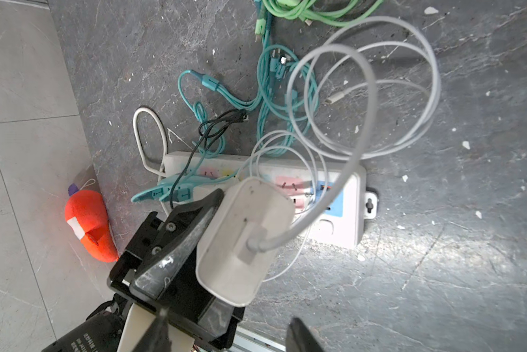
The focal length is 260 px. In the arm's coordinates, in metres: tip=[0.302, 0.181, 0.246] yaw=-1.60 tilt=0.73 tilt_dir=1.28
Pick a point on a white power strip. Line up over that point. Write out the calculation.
White power strip: pixel (337, 228)
Going straight down, the gripper lands at: (377, 174)
Gap right in the picture ≈ -0.023 m
Gap up in the picture ≈ -0.054 m
Picture right, in the arm's axes = (cos(yaw), sin(yaw)) = (cos(-1.60), sin(-1.60)) = (-0.029, -1.000)
Picture up, in the arm's axes = (-sin(yaw), cos(yaw)) = (1.000, -0.029)
Move = gap right · picture right + gap up · picture up = -0.023 · (-0.029, -1.000) + (-0.054) · (1.000, -0.029) = (-0.053, 0.025) m
Target = tip + move = (0.302, 0.181) + (-0.053, 0.025) = (0.249, 0.206) m
Distance to move = √((-0.053)² + 0.025²) = 0.059 m
Lined up before moving (within 0.02 m)? 0.059 ≥ 0.02, so no
